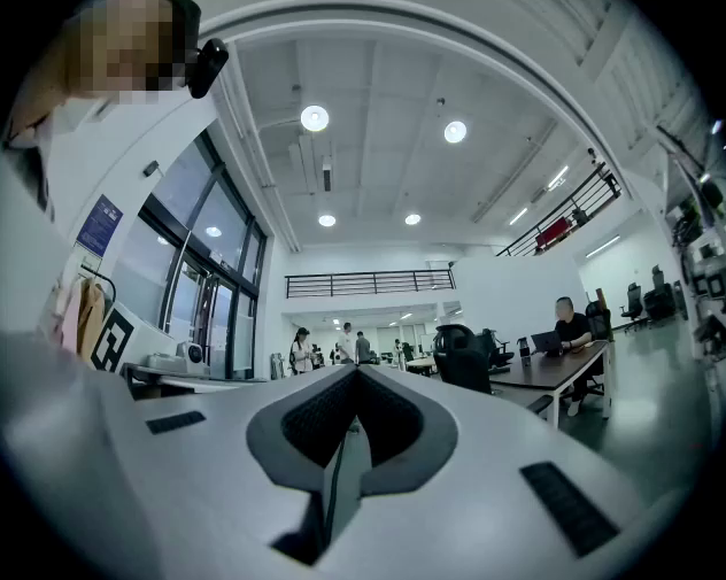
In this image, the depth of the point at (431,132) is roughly 3.472 m.
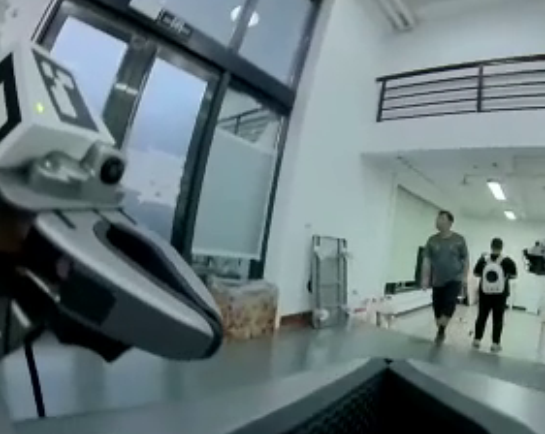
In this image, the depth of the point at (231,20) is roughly 3.101 m.
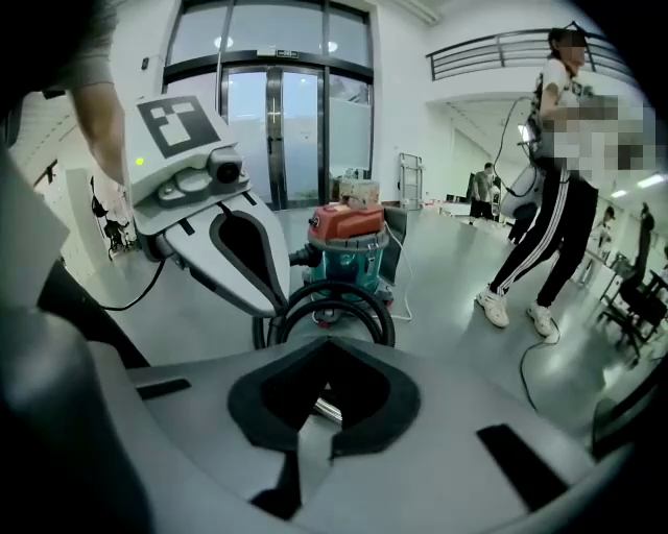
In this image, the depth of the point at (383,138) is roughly 2.362 m.
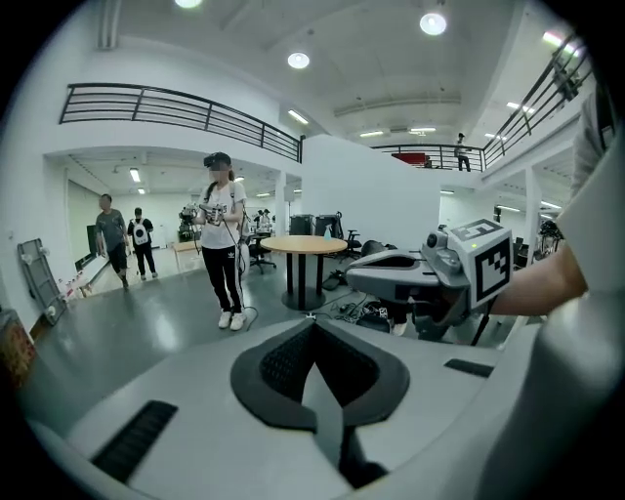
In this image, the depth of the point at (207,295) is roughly 1.716 m.
